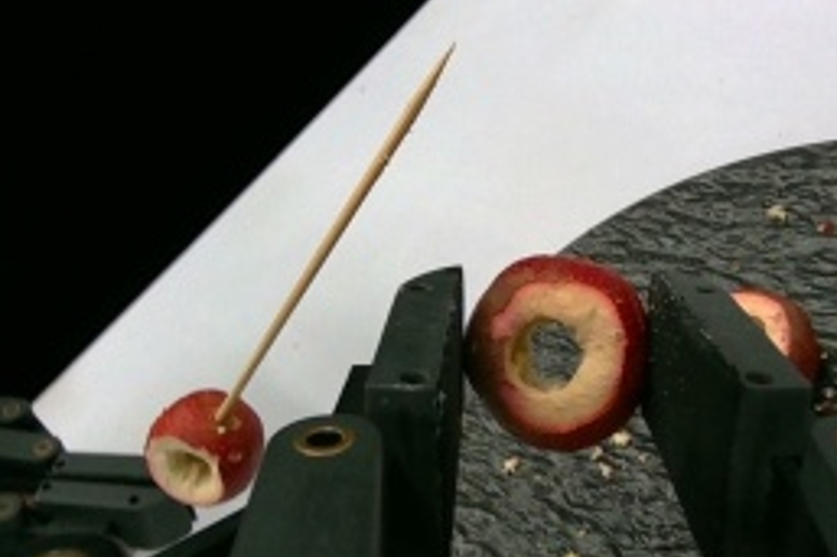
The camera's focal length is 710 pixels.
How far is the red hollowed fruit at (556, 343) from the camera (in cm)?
10.0
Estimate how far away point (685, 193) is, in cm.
21.9
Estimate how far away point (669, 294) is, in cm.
9.5
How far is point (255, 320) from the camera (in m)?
0.364
